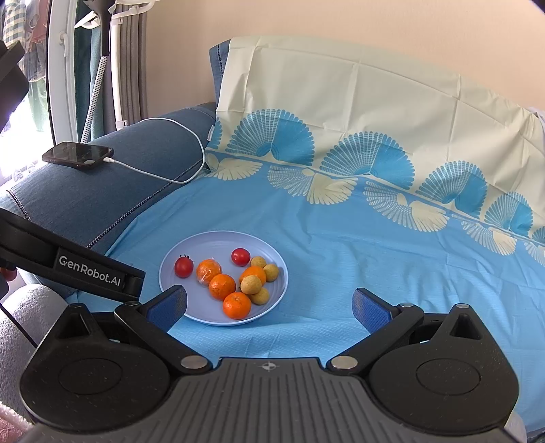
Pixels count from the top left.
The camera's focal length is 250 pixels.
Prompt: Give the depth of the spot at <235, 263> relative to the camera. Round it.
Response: About 42 cm.

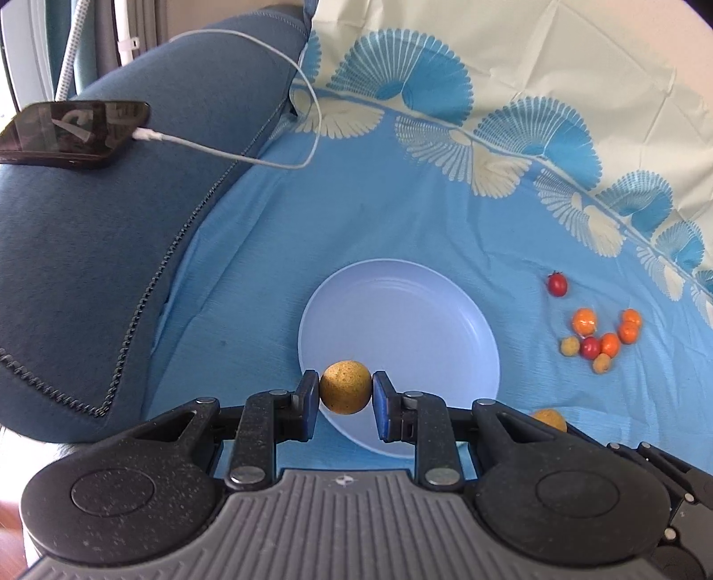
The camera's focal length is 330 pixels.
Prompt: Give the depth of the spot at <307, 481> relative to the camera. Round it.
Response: About 6 cm.

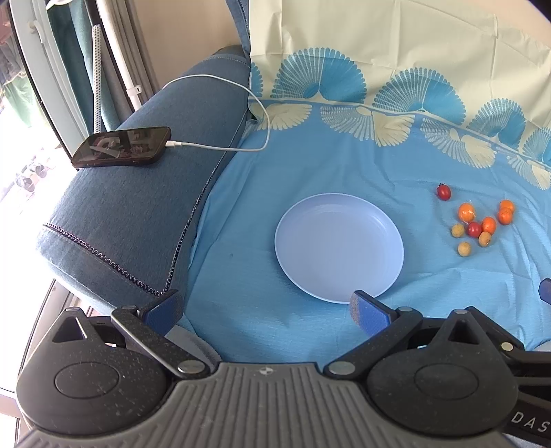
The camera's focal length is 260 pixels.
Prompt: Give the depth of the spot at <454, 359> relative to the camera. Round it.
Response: About 5 cm.

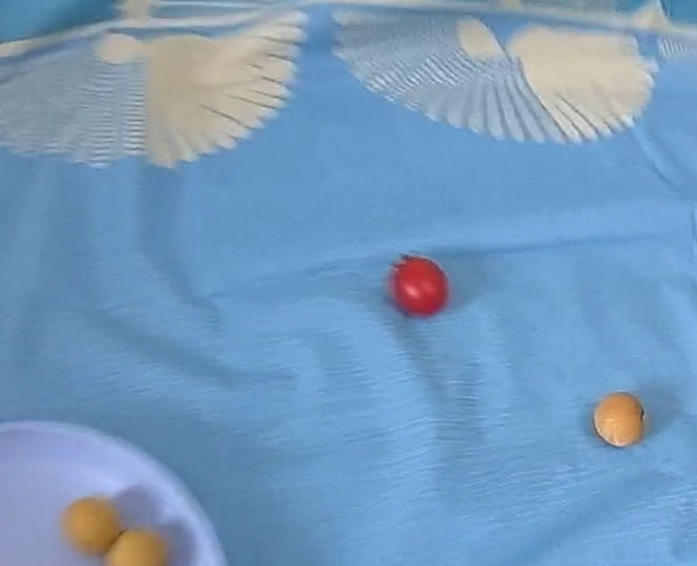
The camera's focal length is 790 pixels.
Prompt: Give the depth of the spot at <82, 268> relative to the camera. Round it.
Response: About 43 cm.

